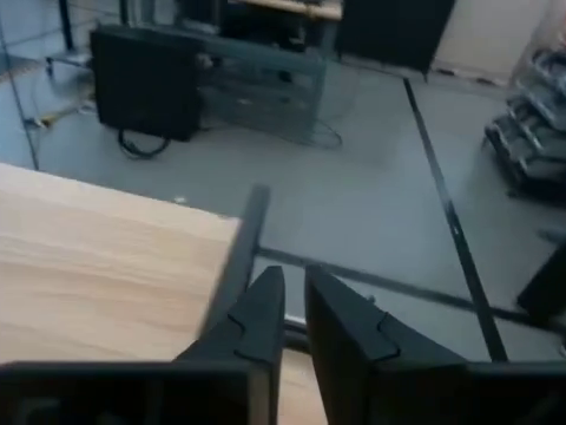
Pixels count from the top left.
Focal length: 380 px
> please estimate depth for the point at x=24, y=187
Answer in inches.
approximately 10.0 in
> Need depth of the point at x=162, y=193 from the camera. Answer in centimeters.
approximately 185.8 cm
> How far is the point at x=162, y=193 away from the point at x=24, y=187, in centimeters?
approximately 165.9 cm
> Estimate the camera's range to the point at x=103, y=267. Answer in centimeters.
approximately 21.5 cm
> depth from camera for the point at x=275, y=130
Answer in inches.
approximately 108.4 in
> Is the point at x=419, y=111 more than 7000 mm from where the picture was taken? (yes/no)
no
